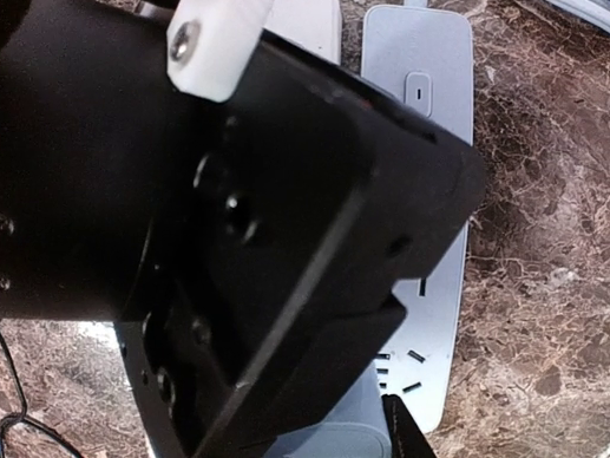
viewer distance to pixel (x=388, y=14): 139mm
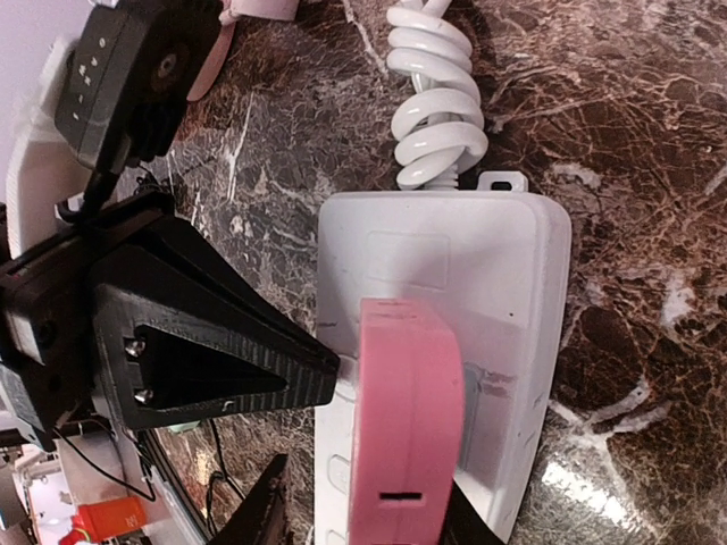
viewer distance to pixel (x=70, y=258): 92mm
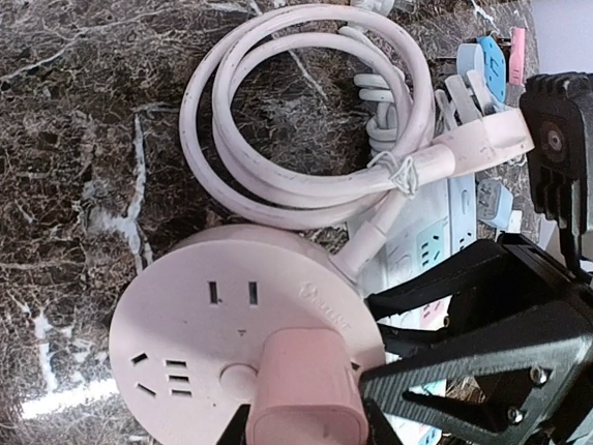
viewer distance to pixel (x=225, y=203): 126mm
